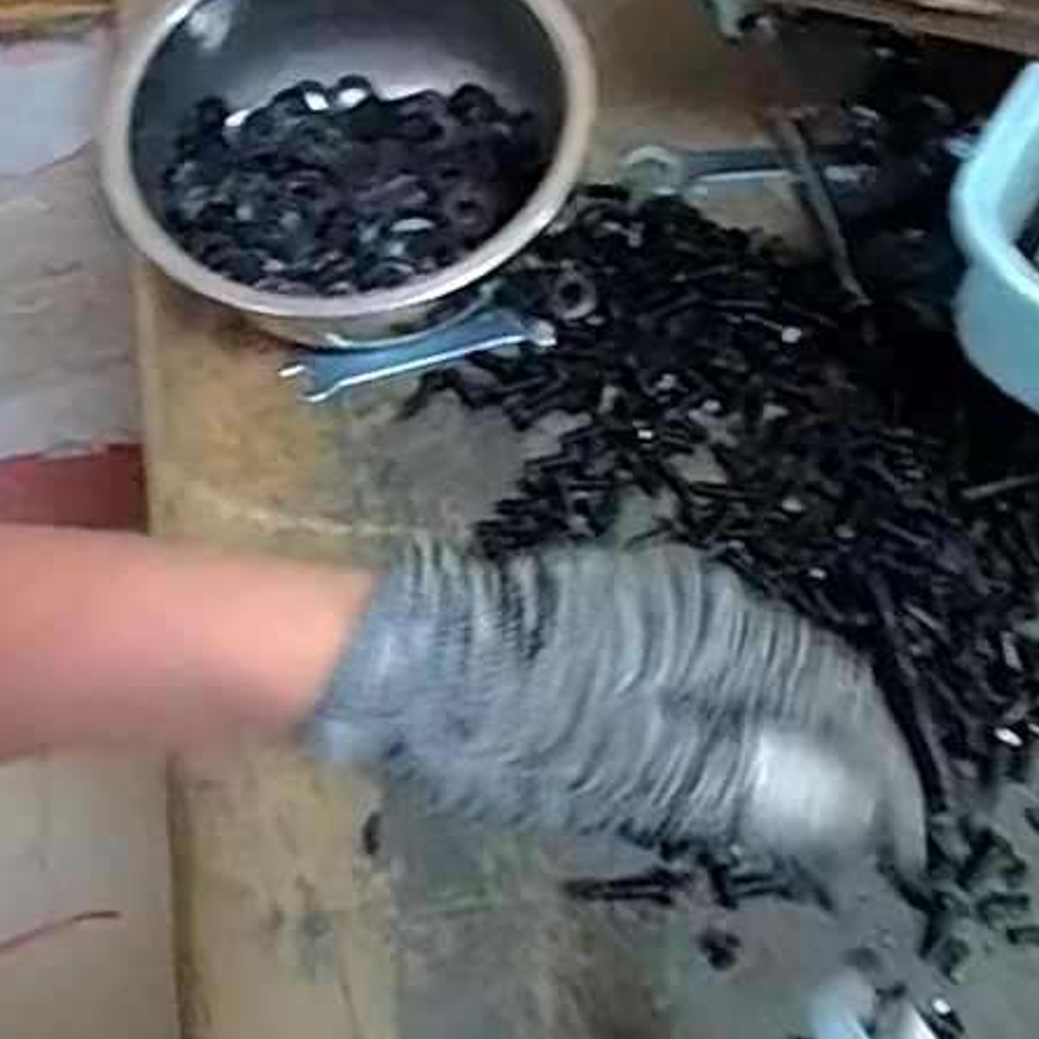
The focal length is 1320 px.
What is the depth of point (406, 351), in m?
0.501
